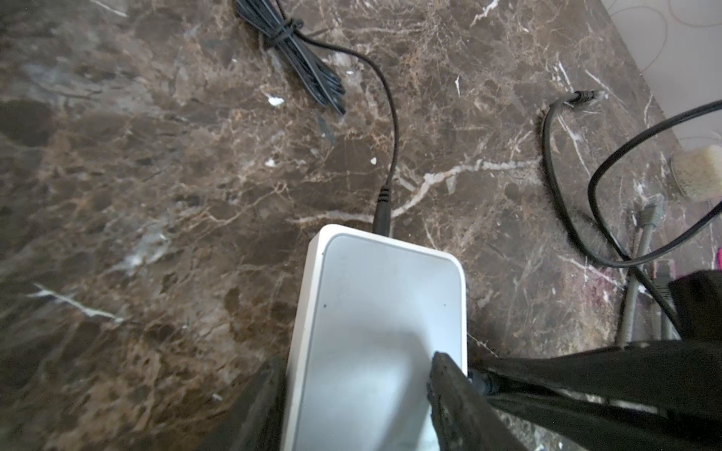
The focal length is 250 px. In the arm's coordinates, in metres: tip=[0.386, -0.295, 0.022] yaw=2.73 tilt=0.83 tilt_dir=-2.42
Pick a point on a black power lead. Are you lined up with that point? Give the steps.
Black power lead: at (279, 29)
Going straight down, the gripper lands at: (355, 371)
Error right in the image ~ -0.036 m
Error up in the image ~ 0.146 m
Image right, in the arm's axes = (cos(yaw), sin(yaw)) = (cos(2.73), sin(2.73)) = (-0.916, 0.400)
Image up, in the arm's axes = (-sin(yaw), cos(yaw)) = (-0.400, -0.916)
Move = error right * image right + error up * image up = -0.036 * (-0.916, 0.400) + 0.146 * (-0.400, -0.916) = (-0.025, -0.148) m
Target = tip + move = (0.386, -0.295) + (-0.025, -0.148) = (0.361, -0.443) m
Distance to move = sqrt((-0.025)**2 + (-0.148)**2) = 0.150 m
Lined up (within 0.02 m)? 0.150 >= 0.02, so no
